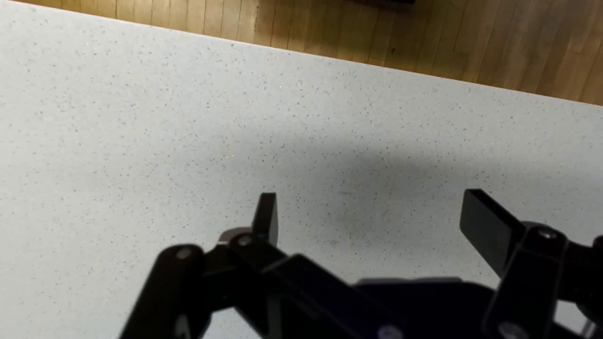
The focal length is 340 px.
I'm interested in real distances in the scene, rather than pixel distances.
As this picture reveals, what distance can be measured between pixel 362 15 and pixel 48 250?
109.9 centimetres

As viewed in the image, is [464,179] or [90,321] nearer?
[464,179]

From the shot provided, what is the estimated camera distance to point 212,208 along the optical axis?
44.0cm

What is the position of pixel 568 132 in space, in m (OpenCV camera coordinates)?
(0.328, -0.041, 0.428)

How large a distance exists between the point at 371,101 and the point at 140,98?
0.27 metres

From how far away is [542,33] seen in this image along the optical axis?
4.002 feet

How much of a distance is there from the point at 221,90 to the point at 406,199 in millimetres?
268

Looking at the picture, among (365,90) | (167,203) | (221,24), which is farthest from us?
(221,24)

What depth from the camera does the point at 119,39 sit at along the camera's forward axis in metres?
0.38

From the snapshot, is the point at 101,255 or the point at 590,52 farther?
the point at 590,52

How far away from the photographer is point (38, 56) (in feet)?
1.25

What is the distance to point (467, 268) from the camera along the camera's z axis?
0.48m

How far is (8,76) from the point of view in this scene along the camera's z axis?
38.5 centimetres

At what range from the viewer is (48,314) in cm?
47.6

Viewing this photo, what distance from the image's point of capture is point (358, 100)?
40.8cm

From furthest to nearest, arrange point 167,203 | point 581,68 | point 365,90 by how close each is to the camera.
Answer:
1. point 581,68
2. point 167,203
3. point 365,90

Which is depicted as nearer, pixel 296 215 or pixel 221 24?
pixel 296 215

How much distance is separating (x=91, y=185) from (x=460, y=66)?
1223mm

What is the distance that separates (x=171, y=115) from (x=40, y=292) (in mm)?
311

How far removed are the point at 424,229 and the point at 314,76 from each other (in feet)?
0.81

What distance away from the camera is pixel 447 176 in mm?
439

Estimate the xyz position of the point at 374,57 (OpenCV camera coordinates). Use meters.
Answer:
(0.249, -0.384, 1.223)

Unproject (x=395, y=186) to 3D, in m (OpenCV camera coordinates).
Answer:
(0.116, 0.027, 0.441)
